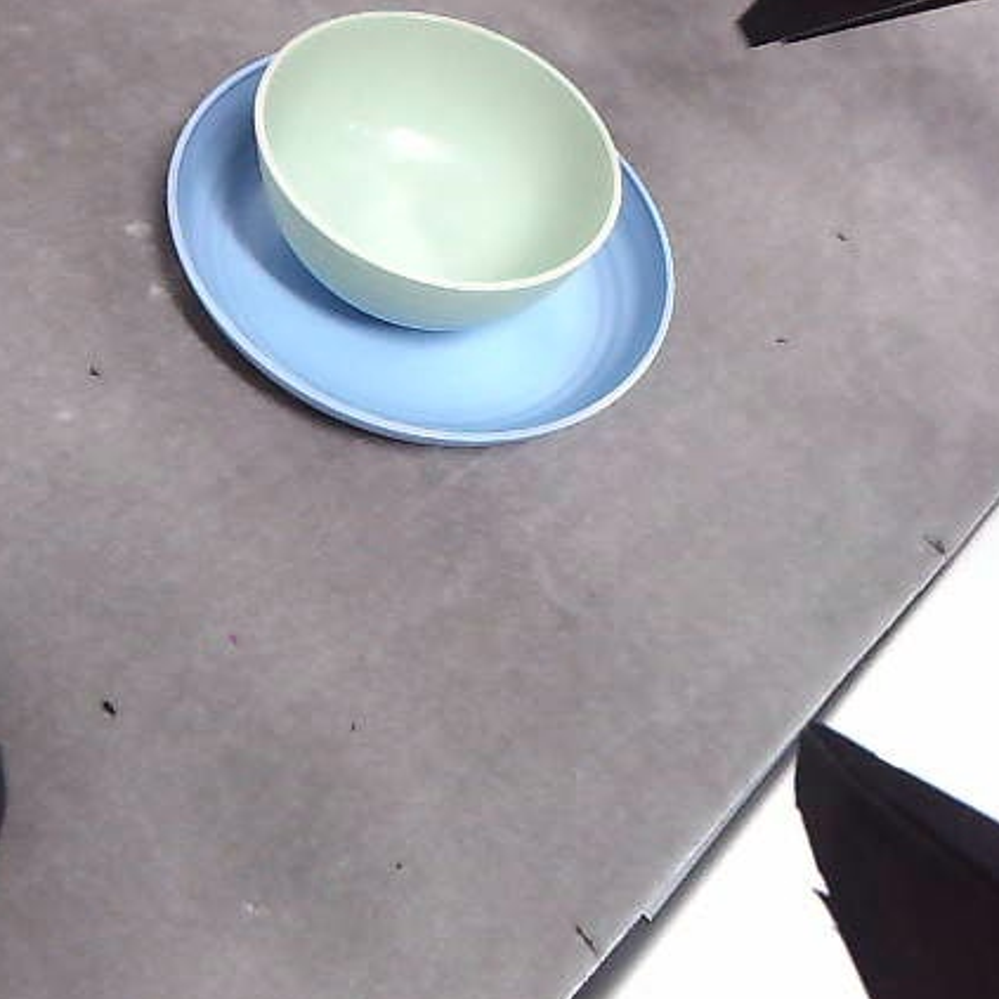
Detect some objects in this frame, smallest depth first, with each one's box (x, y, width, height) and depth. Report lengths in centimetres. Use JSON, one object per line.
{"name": "blue plate", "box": [168, 59, 505, 387], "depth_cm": 42.5}
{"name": "light green bowl", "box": [255, 12, 366, 316], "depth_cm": 45.4}

